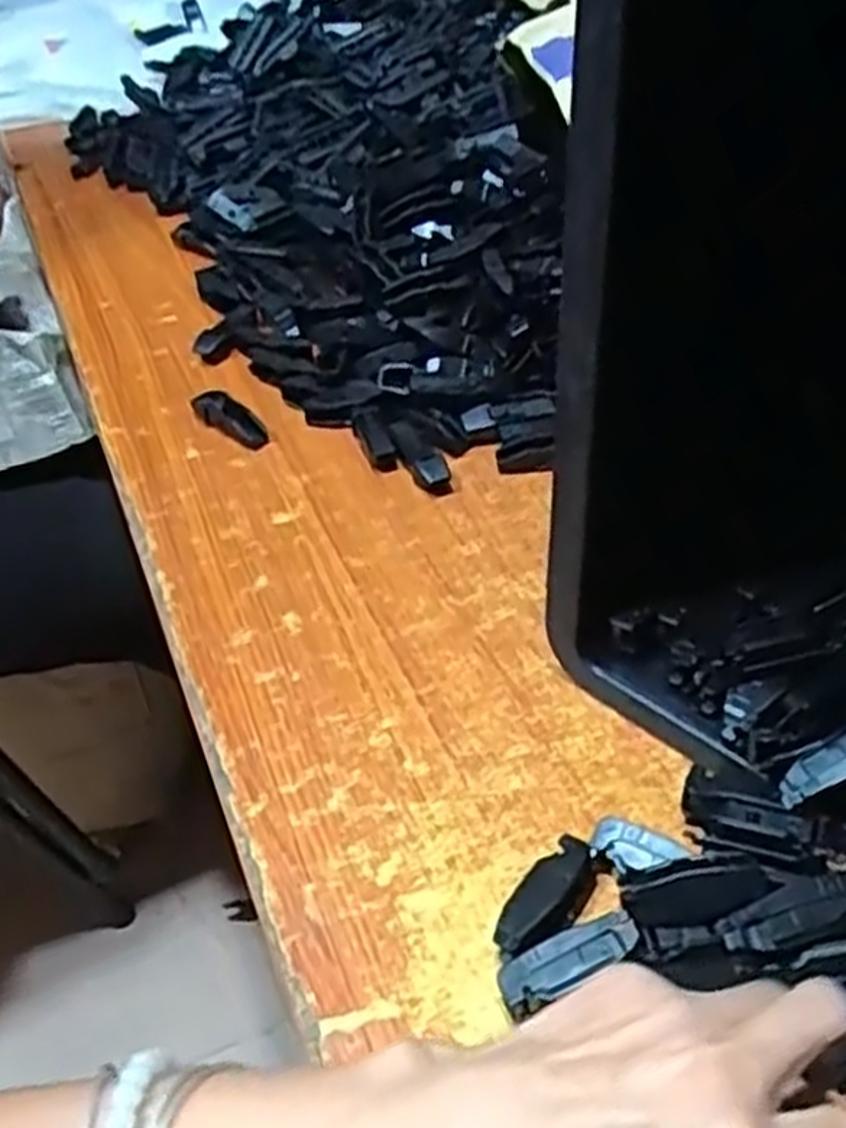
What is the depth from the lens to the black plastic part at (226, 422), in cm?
57.9
